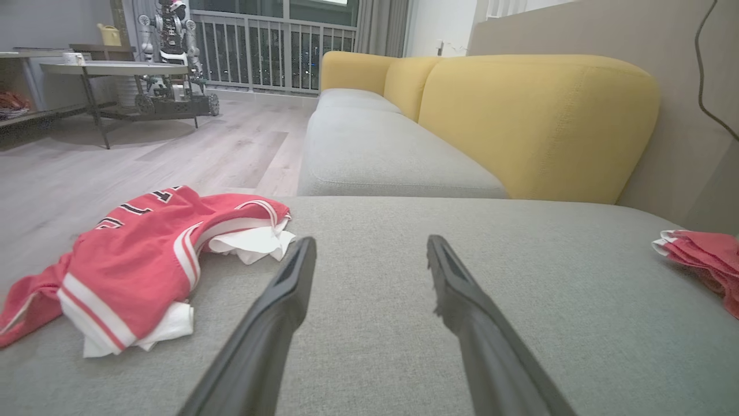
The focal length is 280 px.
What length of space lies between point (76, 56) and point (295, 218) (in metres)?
2.134

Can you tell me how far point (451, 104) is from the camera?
1.258 m

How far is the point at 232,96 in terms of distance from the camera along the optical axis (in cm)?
364.2

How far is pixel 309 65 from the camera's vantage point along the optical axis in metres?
3.711

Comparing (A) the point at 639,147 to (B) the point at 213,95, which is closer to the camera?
(A) the point at 639,147

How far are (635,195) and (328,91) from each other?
8.061 feet

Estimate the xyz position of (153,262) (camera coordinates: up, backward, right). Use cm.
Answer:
(-3.9, -25.4, -20.0)

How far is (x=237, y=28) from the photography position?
3450mm

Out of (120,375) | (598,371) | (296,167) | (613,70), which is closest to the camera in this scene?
(120,375)

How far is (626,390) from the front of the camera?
0.231m

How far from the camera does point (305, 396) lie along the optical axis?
0.203m

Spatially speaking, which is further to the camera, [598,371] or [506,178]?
[506,178]

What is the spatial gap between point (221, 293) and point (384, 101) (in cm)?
210.2

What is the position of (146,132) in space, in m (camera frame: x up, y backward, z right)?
(0.663, -2.060, -1.680)

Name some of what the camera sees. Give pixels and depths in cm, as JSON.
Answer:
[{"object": "table", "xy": [116, 69], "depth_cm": 157.4}, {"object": "jersey", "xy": [133, 260], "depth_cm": 24.3}, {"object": "yellow backrest", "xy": [536, 121], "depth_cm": 73.6}]

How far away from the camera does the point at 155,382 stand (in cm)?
19.9

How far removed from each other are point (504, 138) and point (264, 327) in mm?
950

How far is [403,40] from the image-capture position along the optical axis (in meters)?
3.461
